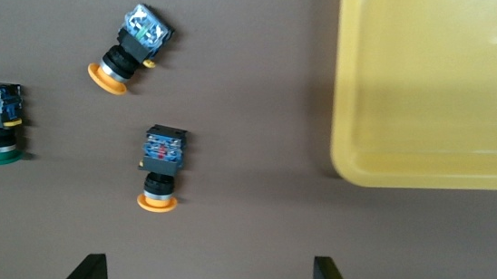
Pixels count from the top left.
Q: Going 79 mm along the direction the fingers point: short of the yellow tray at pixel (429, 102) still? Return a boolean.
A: true
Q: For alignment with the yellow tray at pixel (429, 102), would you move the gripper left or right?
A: right
